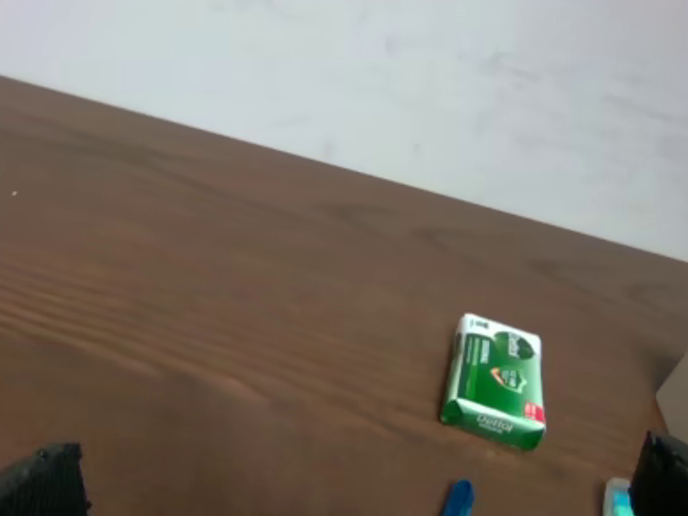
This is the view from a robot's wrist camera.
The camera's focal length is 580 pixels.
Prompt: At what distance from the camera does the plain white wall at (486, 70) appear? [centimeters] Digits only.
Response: 55.2

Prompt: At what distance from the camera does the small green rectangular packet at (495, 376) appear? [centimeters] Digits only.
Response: 34.3

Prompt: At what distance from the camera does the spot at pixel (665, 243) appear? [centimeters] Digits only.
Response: 62.0

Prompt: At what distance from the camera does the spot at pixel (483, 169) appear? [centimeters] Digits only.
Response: 60.4

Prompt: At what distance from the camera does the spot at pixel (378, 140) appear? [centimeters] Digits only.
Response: 60.2

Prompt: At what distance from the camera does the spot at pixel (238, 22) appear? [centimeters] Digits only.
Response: 56.0

